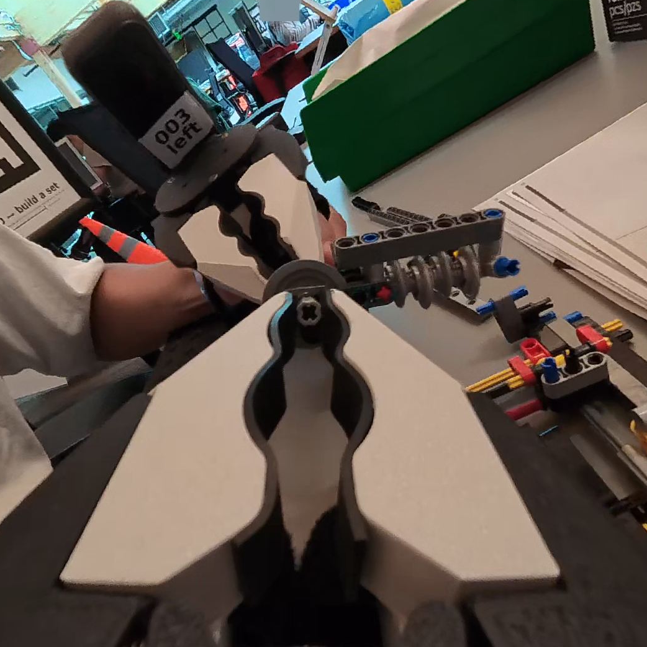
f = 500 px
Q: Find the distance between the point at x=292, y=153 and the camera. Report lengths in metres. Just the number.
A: 0.25
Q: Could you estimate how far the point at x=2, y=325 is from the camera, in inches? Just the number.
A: 16
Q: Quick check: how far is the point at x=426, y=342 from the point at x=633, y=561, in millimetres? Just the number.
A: 221
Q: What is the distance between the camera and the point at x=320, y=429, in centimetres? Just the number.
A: 27
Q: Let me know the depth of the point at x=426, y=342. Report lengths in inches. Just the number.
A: 11
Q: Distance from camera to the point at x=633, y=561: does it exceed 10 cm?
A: No.
